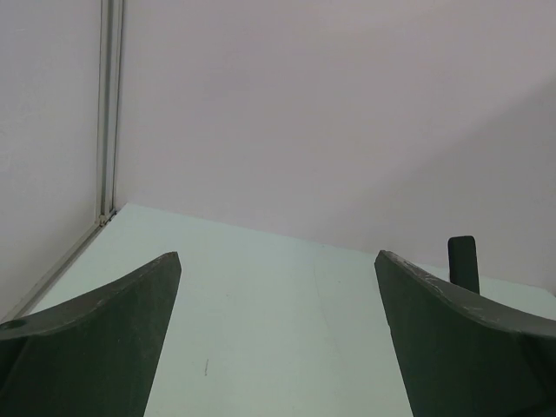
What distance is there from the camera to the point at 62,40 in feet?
1.598

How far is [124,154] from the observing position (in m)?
0.702

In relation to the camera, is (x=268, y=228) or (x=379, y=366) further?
(x=268, y=228)

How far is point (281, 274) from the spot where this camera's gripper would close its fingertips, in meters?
0.526

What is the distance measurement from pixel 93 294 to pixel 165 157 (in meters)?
0.654

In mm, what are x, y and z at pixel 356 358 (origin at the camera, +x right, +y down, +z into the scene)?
(118, 229, 525)

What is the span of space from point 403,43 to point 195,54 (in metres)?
0.385

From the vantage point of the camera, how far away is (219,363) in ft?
1.501

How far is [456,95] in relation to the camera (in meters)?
0.667

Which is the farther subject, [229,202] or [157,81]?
[229,202]

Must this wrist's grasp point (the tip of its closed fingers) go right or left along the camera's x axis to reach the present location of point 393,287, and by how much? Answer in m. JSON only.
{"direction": "right", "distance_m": 0.043}

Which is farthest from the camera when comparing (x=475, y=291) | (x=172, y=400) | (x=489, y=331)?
(x=475, y=291)

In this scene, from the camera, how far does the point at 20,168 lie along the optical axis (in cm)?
45.3

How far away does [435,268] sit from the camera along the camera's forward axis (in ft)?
2.732

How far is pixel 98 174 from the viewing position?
2.264 ft

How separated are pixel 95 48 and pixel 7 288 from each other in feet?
1.345

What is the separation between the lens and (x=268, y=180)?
737mm

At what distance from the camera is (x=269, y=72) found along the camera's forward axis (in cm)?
63.8

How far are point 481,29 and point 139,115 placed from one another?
66.5 cm

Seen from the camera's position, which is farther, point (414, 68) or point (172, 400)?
point (414, 68)

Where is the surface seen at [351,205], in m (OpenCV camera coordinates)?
(0.159, -0.013, 0.770)

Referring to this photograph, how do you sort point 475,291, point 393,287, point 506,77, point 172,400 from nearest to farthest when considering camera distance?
point 393,287 → point 172,400 → point 475,291 → point 506,77

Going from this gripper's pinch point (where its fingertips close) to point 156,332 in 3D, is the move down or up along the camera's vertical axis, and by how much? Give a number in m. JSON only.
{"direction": "down", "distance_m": 0.026}

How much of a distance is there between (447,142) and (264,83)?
400 millimetres

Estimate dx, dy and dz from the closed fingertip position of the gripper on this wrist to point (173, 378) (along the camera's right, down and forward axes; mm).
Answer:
(-133, 192, 274)

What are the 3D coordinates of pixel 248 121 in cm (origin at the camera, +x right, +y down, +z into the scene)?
(-6.4, -18.0, 67.8)

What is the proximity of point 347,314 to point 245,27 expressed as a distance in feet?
1.788
